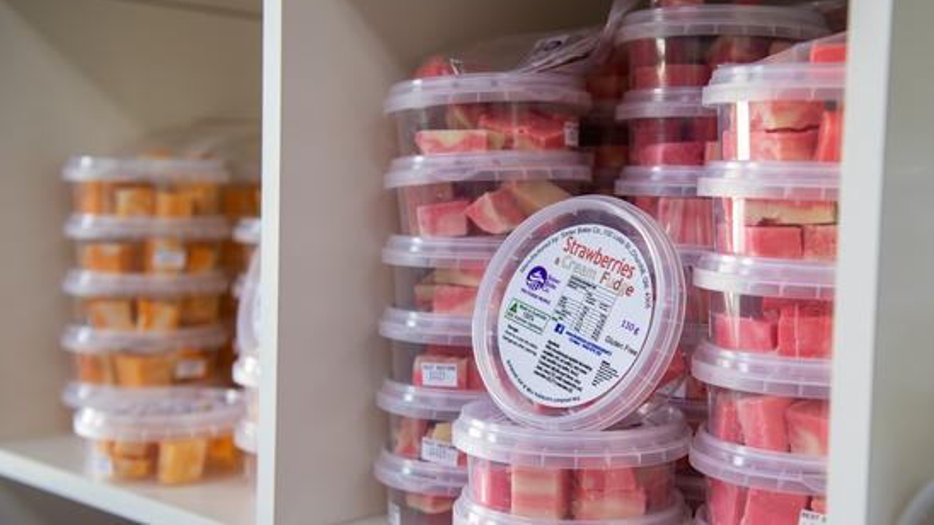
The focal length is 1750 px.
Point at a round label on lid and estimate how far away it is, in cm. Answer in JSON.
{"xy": [575, 316], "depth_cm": 85.9}
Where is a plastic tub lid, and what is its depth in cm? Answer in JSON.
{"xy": [580, 314], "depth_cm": 85.8}
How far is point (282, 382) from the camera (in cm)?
92.9
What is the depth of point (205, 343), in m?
1.172
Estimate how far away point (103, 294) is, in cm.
114.7
